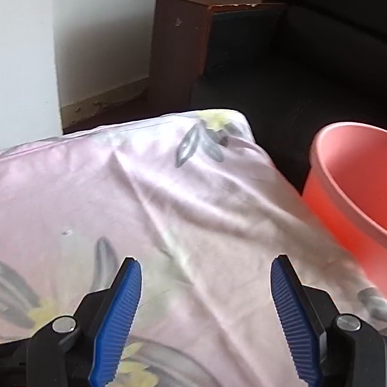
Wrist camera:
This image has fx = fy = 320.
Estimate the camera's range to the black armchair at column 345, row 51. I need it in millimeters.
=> 905 millimeters
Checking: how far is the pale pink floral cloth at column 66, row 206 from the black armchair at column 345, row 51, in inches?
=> 40.0 inches
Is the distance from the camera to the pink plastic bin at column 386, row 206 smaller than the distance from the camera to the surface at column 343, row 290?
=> no
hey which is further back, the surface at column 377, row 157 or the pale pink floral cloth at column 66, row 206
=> the surface at column 377, row 157
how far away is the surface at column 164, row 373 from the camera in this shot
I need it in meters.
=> 0.178 meters
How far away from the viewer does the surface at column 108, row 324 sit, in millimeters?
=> 82 millimeters
